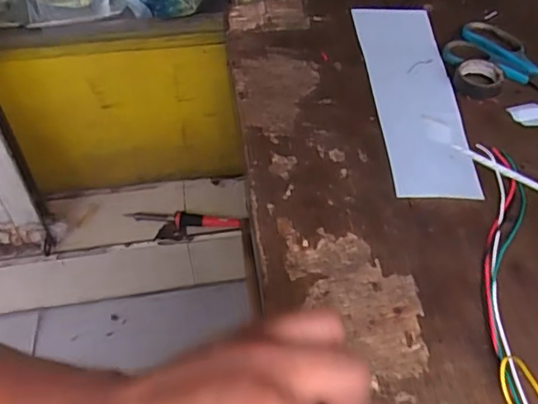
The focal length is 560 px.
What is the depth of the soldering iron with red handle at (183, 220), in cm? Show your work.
Opposite edges: (126, 217), (240, 220)
True size ≈ 21.3 cm
Size in the image = √((240 - 126)² + (220 - 217)²) = 114 px
Distance = focal length × true size / size in the image = 560 × 21.3 / 114 = 104.6 cm
